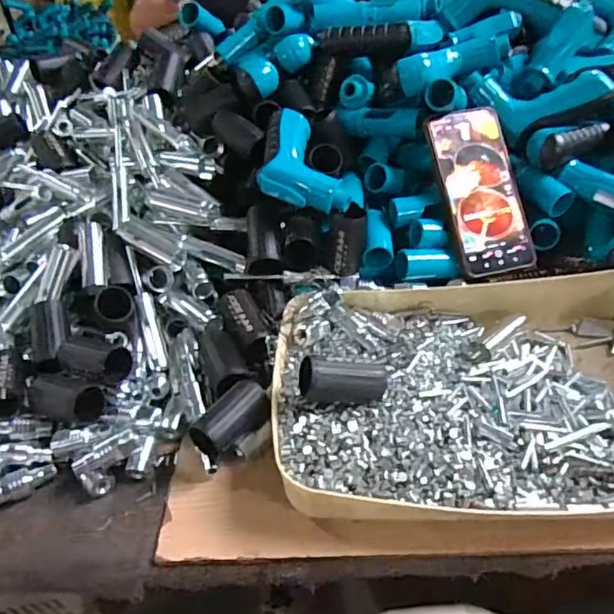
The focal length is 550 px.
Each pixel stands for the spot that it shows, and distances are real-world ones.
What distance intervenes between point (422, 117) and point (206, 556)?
1.446 feet

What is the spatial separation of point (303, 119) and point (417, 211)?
0.149 meters

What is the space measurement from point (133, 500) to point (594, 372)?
39.9cm

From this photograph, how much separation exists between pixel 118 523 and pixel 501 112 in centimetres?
52.6

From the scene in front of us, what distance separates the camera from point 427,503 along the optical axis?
0.366 m

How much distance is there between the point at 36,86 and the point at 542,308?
27.33 inches

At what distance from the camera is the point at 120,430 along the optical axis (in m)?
0.446

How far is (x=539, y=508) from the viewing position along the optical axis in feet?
1.178

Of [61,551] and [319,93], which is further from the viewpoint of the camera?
[319,93]

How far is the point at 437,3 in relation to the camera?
636mm

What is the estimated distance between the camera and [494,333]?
0.500 meters

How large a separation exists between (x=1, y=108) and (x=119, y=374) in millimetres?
456

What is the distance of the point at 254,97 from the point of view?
1.903 feet

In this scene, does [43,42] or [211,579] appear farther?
[43,42]

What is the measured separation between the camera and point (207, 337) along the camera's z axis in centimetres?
49.8

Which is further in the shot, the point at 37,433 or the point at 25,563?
the point at 37,433

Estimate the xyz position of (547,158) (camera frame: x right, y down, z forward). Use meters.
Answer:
(0.233, -0.144, 0.533)

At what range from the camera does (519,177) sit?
557 millimetres

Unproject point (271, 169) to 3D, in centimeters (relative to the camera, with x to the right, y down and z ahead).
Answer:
(-3.3, -12.8, 51.0)

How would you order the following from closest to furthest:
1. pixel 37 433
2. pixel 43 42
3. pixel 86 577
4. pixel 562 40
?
1. pixel 86 577
2. pixel 37 433
3. pixel 562 40
4. pixel 43 42

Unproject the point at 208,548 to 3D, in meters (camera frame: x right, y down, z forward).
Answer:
(-0.071, 0.174, 0.397)

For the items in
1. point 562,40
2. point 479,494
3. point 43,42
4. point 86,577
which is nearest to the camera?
point 479,494

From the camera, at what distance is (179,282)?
54.7 cm
